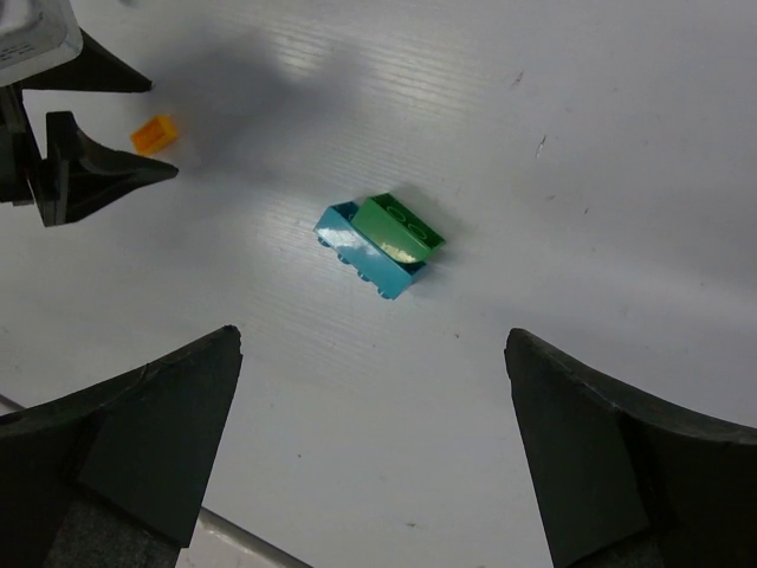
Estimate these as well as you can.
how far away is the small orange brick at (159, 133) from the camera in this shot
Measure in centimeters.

32.4 centimeters

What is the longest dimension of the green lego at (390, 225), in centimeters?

4.7 centimeters

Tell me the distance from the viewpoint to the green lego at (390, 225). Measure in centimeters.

25.6 centimeters

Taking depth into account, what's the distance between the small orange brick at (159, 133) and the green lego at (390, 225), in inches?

7.5 inches

